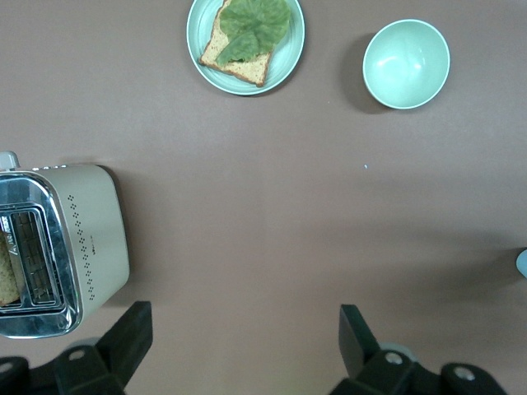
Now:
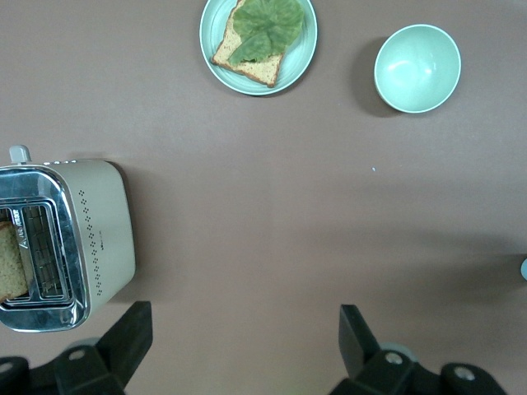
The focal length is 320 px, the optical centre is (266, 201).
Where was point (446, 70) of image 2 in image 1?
[436, 65]
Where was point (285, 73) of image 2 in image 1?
[274, 72]
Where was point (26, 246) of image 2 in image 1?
[16, 253]
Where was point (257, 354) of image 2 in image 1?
[254, 354]
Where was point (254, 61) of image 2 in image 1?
[241, 61]
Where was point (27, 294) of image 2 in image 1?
[19, 300]
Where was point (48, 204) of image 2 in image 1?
[37, 210]
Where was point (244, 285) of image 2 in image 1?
[239, 286]
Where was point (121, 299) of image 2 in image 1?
[115, 302]
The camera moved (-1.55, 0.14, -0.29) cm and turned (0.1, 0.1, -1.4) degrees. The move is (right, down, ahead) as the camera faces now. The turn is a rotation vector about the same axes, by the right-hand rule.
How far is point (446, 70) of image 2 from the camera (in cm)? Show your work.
Match in image 1: (436, 65)
Lens distortion: small
Corrected for the turn = (436, 65) rotated by (-0.1, -0.1, 1.4) degrees = (438, 70)
Disparity in x = 438 - 446 = -8 px, too small to triangulate
Depth ~ 52.0 cm
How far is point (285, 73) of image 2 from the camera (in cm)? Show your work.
Match in image 1: (274, 72)
Lens distortion: small
Corrected for the turn = (274, 72) rotated by (-0.1, -0.1, 1.4) degrees = (277, 73)
Disparity in x = 277 - 285 = -8 px, too small to triangulate
Depth ~ 55.6 cm
